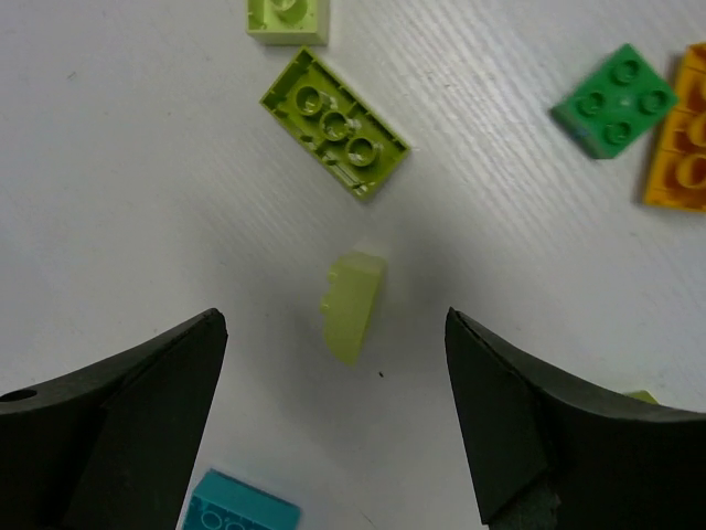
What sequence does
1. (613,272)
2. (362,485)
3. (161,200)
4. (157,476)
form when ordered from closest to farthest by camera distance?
(157,476) < (613,272) < (161,200) < (362,485)

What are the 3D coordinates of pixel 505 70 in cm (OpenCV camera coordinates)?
(6.8, -9.0, 19.2)

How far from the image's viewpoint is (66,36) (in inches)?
8.74

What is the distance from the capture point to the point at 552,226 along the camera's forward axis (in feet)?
0.670

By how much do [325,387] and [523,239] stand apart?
5.21 inches

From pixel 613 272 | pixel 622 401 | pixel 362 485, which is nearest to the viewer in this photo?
pixel 622 401

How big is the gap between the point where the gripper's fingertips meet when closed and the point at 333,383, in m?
0.106

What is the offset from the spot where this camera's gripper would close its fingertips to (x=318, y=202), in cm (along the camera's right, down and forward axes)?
(-1.2, -5.2, 7.1)

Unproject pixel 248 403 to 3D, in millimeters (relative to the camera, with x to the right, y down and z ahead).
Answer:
(-62, 79, 257)

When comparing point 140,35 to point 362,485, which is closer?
point 140,35

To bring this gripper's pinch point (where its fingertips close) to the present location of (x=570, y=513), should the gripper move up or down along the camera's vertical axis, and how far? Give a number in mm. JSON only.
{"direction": "down", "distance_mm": 22}

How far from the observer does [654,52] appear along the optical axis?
0.181 metres

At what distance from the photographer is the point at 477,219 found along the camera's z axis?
0.687 feet

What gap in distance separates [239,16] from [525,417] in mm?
213

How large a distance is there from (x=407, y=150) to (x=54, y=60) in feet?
0.642

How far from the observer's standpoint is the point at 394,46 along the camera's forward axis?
0.646 feet

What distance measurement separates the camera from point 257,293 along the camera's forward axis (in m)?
0.239

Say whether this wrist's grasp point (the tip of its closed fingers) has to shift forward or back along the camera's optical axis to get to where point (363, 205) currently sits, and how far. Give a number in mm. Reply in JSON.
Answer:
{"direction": "forward", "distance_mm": 68}

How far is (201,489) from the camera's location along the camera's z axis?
0.255 metres

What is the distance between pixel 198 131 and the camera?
22.2cm

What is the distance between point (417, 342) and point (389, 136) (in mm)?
106

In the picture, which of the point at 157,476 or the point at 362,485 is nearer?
the point at 157,476

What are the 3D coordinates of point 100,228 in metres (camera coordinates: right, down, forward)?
(-0.145, -0.025, 0.246)

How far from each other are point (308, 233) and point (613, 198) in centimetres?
14.7

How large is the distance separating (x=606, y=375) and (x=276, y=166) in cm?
19.8

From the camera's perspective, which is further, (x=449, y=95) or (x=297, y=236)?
(x=297, y=236)

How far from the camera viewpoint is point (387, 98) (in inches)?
7.99
